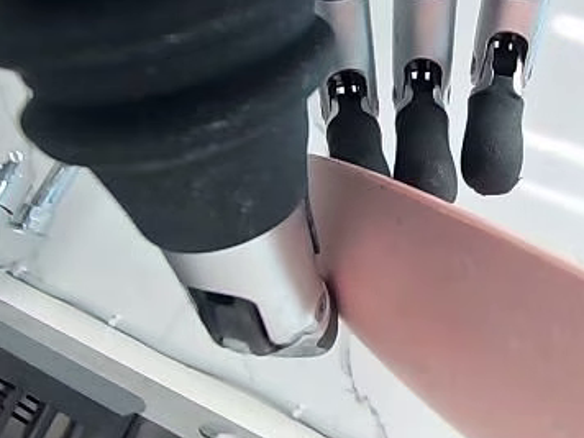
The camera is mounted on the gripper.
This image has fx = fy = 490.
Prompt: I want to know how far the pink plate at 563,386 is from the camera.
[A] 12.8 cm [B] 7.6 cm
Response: B

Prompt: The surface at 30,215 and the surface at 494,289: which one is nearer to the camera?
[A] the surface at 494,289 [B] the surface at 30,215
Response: A

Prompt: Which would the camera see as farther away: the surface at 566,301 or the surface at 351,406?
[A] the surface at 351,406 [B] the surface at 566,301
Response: A

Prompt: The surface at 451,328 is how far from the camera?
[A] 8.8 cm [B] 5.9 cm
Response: A

